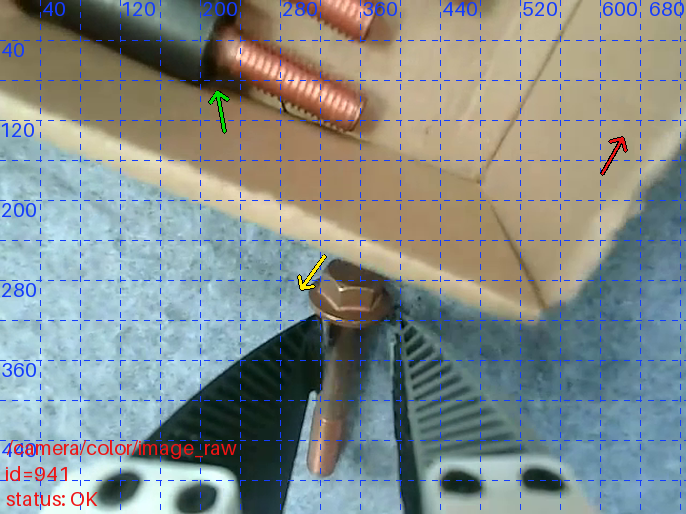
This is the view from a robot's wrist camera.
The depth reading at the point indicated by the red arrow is 0.07 m.
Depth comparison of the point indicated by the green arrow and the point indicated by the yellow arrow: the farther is the point indicated by the yellow arrow.
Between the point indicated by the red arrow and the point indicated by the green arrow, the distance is 0.07 m.
